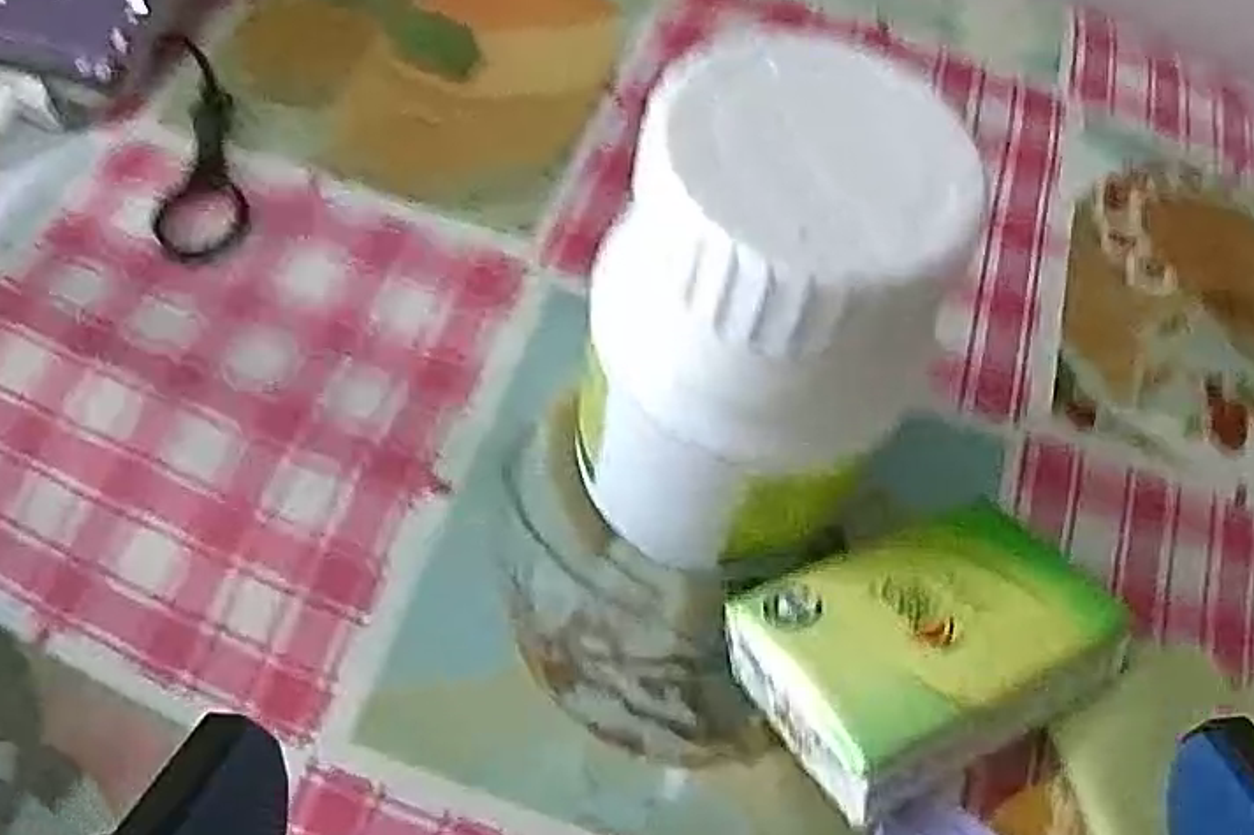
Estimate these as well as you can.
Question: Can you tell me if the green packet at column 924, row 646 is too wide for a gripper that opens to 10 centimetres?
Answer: no

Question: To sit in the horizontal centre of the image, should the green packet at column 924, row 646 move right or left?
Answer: left

